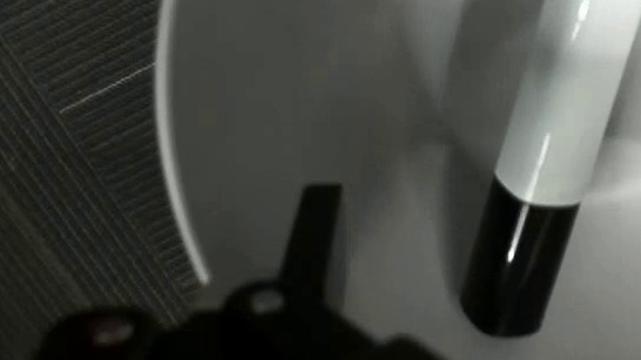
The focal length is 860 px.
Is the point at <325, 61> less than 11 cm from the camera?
no
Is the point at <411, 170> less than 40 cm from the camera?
yes
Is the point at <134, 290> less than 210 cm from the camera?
yes
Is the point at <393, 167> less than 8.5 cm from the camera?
no
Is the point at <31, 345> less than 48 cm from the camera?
no
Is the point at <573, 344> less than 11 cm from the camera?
no
